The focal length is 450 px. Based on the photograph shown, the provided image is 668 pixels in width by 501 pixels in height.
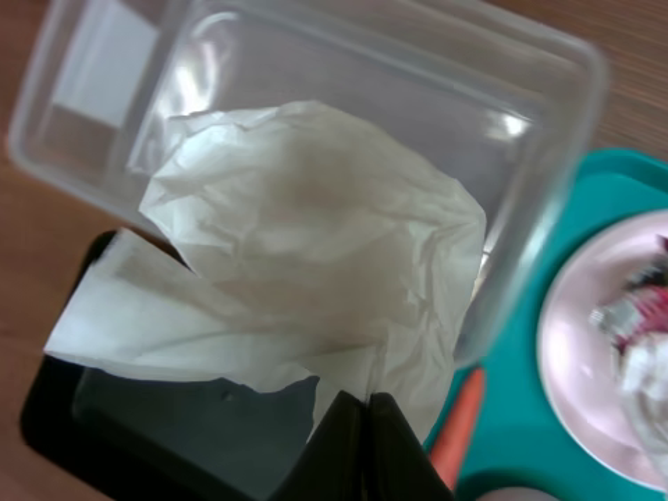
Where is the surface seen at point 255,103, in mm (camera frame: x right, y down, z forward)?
(-62, -117, 367)

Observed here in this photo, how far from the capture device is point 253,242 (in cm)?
14.9

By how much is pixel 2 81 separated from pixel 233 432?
36.9 cm

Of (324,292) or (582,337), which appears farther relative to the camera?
(582,337)

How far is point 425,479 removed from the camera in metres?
0.06

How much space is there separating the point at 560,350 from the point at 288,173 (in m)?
0.25

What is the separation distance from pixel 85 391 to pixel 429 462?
0.41 m

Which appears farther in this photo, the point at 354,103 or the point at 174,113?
the point at 174,113

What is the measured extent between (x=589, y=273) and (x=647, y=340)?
0.197ft

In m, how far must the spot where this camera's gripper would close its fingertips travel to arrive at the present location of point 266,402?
0.29

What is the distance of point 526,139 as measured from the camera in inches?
12.57

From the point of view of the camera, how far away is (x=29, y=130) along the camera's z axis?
0.30 m

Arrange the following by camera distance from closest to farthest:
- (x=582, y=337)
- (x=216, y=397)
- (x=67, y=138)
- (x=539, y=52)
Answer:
(x=539, y=52) → (x=582, y=337) → (x=67, y=138) → (x=216, y=397)

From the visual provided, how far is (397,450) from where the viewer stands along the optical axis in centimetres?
6.6

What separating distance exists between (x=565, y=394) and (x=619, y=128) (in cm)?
19.3

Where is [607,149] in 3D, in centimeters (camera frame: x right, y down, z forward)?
(18.9, -7.0, 29.8)

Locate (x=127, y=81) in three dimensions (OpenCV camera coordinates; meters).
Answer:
(-0.155, -0.127, 0.350)

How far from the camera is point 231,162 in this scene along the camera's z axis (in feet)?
0.50

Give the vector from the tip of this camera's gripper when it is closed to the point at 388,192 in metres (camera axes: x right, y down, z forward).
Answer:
(0.012, -0.052, 0.047)

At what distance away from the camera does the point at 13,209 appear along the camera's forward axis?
417 mm

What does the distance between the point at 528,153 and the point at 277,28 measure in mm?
218

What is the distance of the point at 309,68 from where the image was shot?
35.7 cm

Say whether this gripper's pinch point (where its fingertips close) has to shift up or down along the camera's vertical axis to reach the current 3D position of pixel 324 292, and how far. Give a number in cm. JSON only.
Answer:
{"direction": "up", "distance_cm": 2.1}

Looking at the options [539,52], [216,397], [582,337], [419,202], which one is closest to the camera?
[419,202]

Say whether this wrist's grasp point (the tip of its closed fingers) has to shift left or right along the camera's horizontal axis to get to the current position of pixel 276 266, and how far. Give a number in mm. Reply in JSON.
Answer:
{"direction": "left", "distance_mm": 24}

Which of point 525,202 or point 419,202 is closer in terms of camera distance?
point 419,202

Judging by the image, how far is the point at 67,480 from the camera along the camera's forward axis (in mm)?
403
